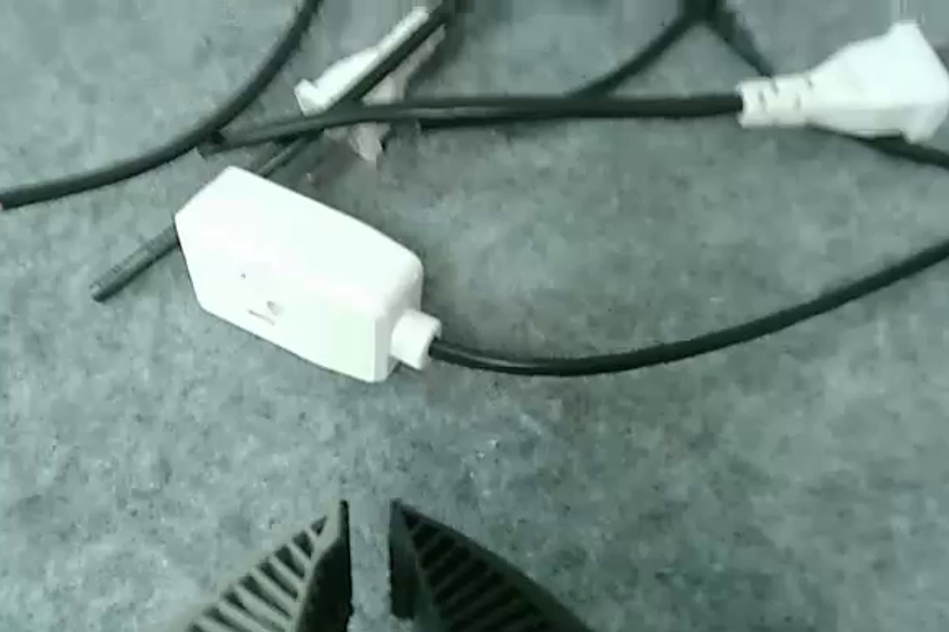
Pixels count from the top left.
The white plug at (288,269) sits 0.144 meters from the camera.
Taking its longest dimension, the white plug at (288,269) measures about 0.057 meters.
